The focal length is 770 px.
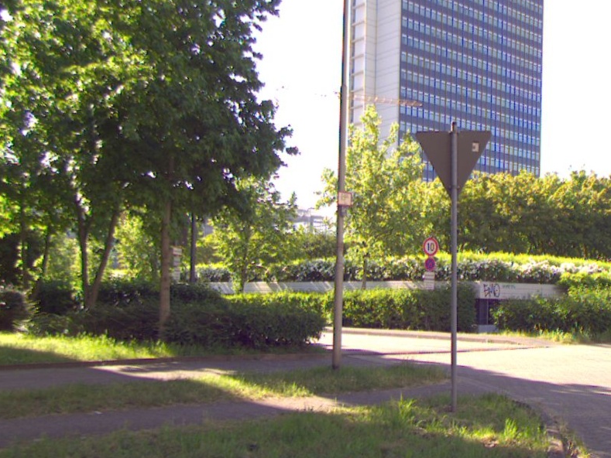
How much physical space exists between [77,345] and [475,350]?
8.37 m

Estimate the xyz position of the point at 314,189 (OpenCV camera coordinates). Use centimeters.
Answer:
(42, -137, 2895)

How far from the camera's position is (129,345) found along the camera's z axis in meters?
13.3

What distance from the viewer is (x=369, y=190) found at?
84.8ft

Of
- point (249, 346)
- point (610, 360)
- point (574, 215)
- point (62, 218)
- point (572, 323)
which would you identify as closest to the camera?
point (249, 346)

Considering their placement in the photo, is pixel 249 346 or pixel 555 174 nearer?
pixel 249 346

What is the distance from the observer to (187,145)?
13576 mm

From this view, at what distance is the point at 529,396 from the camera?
9.36 meters

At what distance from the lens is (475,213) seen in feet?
130

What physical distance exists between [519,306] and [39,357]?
552 inches

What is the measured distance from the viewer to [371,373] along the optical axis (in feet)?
34.9

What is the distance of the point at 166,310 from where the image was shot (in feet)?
46.8

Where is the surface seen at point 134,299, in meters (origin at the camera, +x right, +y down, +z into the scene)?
(-3.86, 1.57, 17.98)

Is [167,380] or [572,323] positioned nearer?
[167,380]

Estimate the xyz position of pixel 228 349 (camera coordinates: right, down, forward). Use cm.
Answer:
(-134, 205, 1359)

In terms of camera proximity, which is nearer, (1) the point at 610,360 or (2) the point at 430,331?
(1) the point at 610,360

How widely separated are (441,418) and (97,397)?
371 centimetres

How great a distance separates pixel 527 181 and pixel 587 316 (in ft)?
72.0

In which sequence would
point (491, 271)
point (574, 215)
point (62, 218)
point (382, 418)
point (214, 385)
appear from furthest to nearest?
point (574, 215)
point (491, 271)
point (62, 218)
point (214, 385)
point (382, 418)

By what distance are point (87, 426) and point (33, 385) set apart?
280 centimetres

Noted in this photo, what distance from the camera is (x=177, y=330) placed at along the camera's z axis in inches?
553

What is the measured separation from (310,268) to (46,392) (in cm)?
2487

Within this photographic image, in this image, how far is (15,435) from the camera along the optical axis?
6759 millimetres
